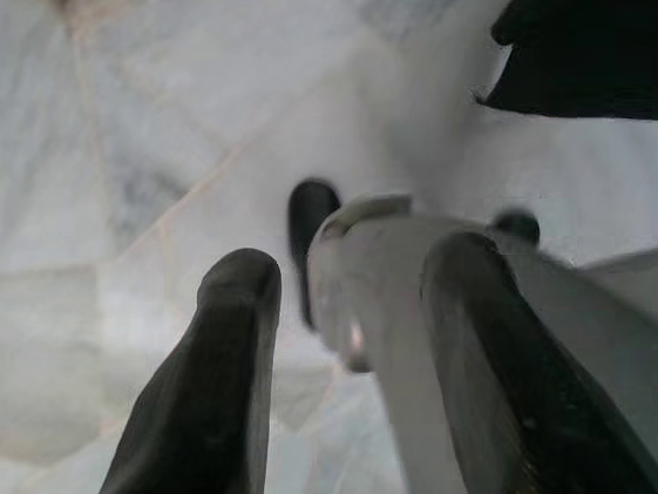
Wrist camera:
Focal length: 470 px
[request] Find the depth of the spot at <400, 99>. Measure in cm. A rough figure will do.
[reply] ~61cm
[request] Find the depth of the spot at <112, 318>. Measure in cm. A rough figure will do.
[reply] ~59cm
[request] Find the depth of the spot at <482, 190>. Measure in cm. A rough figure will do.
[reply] ~63cm
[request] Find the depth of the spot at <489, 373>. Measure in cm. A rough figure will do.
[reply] ~7cm
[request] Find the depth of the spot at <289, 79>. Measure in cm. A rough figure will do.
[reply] ~58cm
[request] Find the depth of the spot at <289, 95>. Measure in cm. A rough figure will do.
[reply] ~59cm
